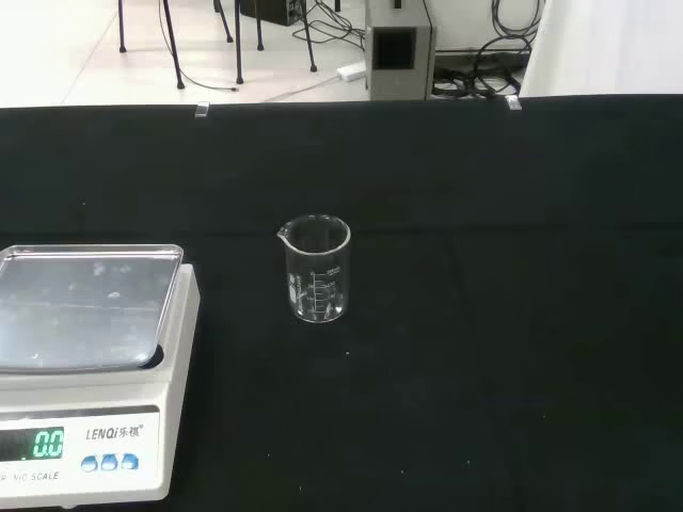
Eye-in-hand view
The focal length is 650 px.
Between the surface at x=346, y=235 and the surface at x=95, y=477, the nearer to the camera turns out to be the surface at x=95, y=477.
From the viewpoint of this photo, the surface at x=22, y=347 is 55.6 centimeters away.
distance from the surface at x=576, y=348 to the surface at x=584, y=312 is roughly 5.5 centimeters
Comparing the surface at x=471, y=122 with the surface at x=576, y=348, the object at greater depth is the surface at x=471, y=122.
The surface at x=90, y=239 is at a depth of 79.6 centimeters.
